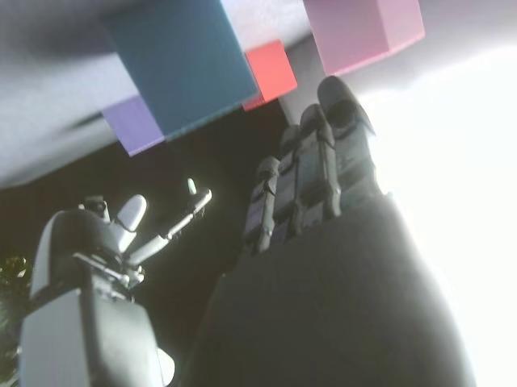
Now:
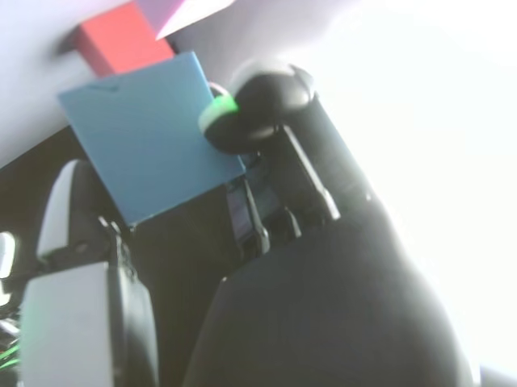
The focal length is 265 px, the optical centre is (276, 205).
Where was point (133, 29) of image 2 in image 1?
[274, 71]
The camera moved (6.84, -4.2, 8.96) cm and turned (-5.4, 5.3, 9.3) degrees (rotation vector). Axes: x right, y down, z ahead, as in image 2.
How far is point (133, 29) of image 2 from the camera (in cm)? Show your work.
Match in image 1: (274, 71)
Lens distortion: small
With the camera's turn undone = (274, 71) rotated by (5.4, -5.3, -9.3) degrees = (223, 41)
Disparity in x = 223 - 133 = 90 px
Pixels from centre = 223 - 276 = -53 px
Depth = (focal length * move right - pixels from centre * move ahead) / disparity = (265 * 6.84 - (-53) * 8.96) / 90 = (1812.6 - (-474.88)) / 90 = 2287.48 / 90 = 25.4 cm
